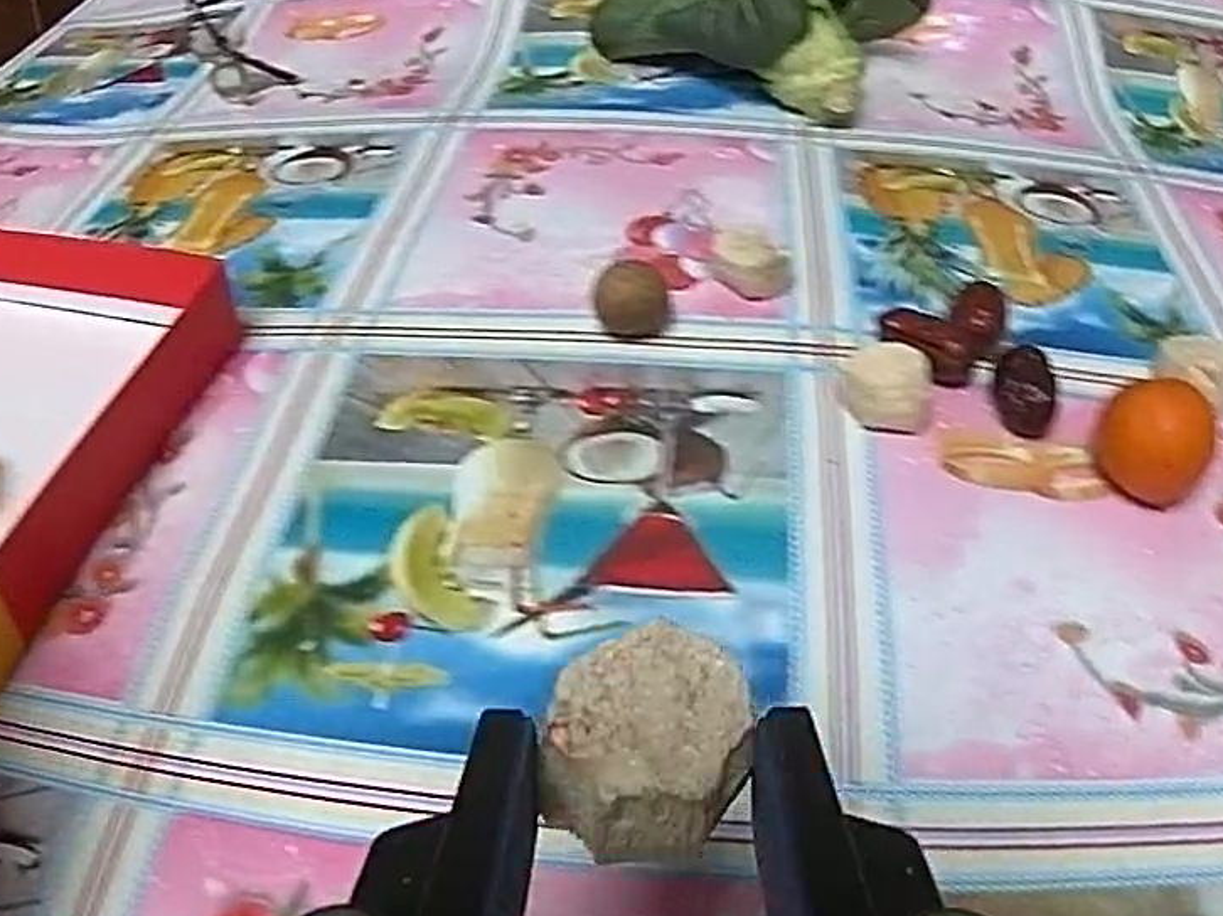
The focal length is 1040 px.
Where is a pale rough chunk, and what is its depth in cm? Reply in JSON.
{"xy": [649, 760], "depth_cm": 11.5}
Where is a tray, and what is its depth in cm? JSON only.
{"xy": [39, 581], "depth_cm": 20.9}
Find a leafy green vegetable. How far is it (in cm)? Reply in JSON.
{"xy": [765, 9], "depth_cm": 37.3}
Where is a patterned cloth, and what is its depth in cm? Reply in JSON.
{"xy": [1068, 689], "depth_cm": 20.2}
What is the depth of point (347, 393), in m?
0.27
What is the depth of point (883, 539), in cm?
23.4
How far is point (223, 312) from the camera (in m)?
0.27
